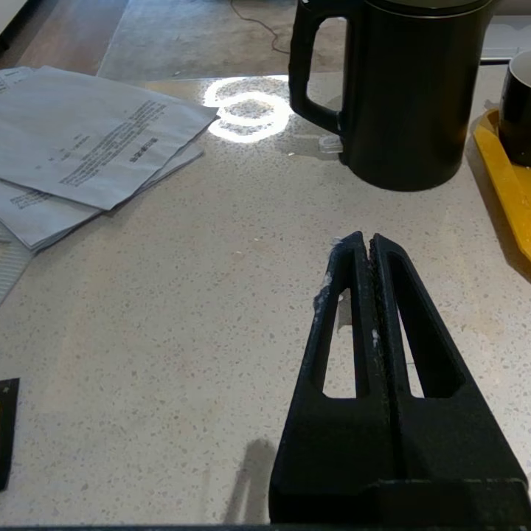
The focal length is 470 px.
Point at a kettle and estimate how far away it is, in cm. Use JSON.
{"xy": [399, 122], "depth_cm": 45.0}
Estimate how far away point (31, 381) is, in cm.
38.0
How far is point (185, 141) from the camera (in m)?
0.564
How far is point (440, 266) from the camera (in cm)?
44.3
